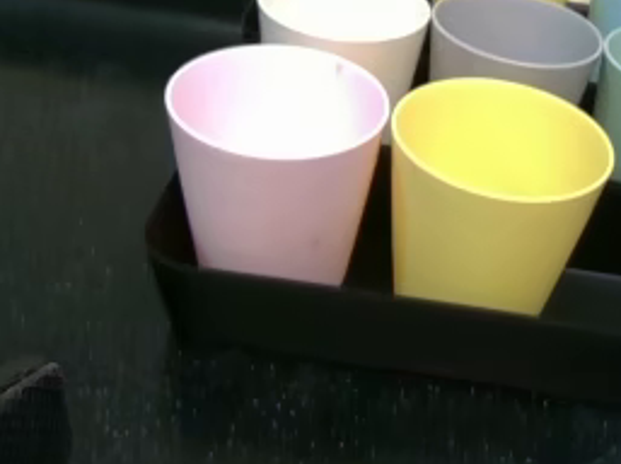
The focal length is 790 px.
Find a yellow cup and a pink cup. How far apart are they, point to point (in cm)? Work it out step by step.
Yellow cup: pixel (503, 153), depth ~ 29.9 cm
Pink cup: pixel (279, 107), depth ~ 29.8 cm
Offset across the image ~ 8.7 cm
Depth offset = 29.9 - 29.8 = 0.1 cm
Straight-line distance = sqrt(offset across the image**2 + depth offset**2) = sqrt(8.7**2 + 0.1**2) = 8.7 cm
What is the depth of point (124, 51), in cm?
46.7
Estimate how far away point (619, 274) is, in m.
0.347
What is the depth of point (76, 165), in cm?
37.2
